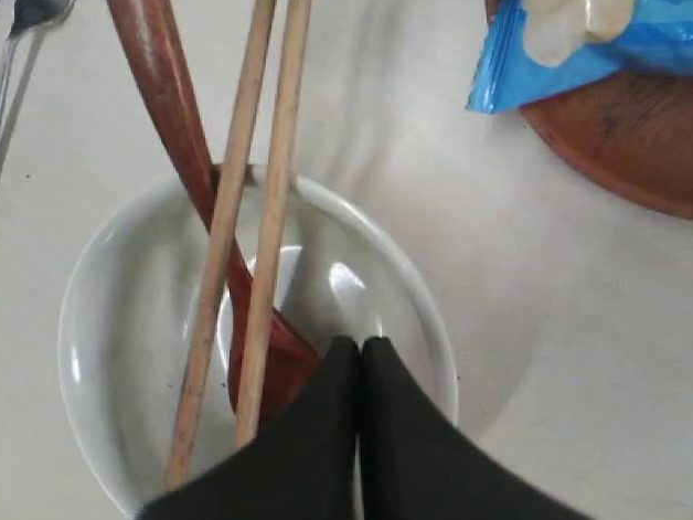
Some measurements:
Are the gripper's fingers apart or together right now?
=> The gripper looks closed, with its fingertips together.
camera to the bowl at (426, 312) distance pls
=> 143 mm.
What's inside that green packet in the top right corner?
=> The packet is blue, not green.
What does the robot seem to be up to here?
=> Handling utensils at a bowl, it seems.
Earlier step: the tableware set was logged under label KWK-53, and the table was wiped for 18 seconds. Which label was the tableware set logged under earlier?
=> KWK-53
